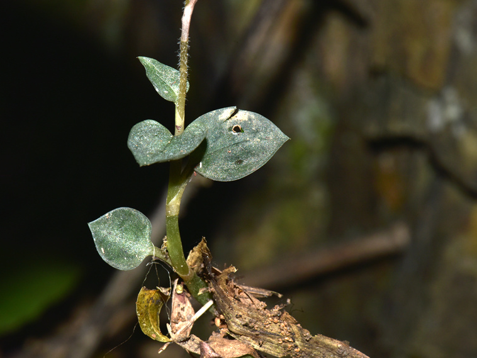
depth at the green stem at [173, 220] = 6.0 in
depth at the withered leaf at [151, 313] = 6.6 in
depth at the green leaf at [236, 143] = 6.3 in
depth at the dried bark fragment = 6.7 in
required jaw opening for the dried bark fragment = 0.5 in
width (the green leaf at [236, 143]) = 0.7 in
